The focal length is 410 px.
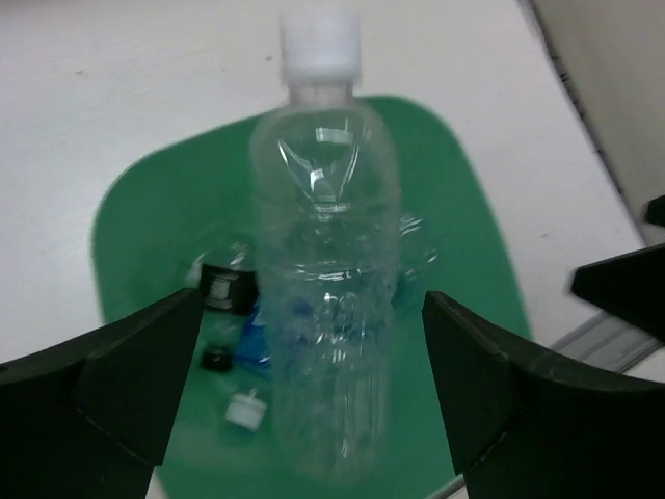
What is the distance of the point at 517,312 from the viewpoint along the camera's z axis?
0.23 meters

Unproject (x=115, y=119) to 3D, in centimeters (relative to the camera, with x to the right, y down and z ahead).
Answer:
(-22.1, -14.2, 42.9)

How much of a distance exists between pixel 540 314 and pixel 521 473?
0.52 meters

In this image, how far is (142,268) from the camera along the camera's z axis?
0.782 ft

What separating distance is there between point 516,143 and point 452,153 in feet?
1.24

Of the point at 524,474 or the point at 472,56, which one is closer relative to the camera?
the point at 524,474

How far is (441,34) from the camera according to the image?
544 mm

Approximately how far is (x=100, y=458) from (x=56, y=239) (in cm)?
38.9

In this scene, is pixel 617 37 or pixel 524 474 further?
pixel 617 37

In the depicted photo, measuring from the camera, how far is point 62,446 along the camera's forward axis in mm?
74

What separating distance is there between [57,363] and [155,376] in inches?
1.40

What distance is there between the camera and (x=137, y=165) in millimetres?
184

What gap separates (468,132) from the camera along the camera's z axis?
21.11 inches

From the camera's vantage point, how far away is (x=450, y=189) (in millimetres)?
253

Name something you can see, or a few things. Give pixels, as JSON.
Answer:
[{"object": "white cap", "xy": [320, 47]}, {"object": "clear bottle", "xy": [327, 281]}]

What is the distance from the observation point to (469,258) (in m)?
0.26

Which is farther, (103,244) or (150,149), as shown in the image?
(150,149)

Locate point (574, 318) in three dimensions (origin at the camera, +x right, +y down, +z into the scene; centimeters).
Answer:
(33.5, 8.7, 54.3)
